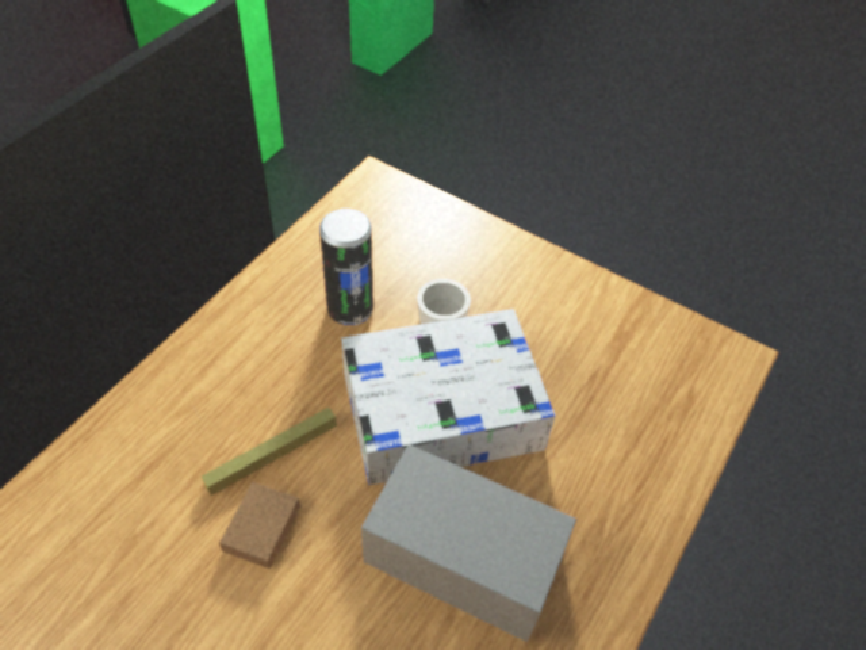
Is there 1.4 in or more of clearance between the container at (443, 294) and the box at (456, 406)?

No

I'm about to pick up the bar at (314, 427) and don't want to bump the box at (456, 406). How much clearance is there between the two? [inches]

0.7

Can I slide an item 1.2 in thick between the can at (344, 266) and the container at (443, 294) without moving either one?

Yes

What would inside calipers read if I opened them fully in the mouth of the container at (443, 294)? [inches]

1.9

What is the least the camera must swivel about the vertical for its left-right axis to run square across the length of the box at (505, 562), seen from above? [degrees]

68

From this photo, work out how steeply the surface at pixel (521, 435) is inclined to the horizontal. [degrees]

90

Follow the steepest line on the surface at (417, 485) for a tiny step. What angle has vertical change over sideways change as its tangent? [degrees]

0

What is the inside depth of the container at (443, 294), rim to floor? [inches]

1.1

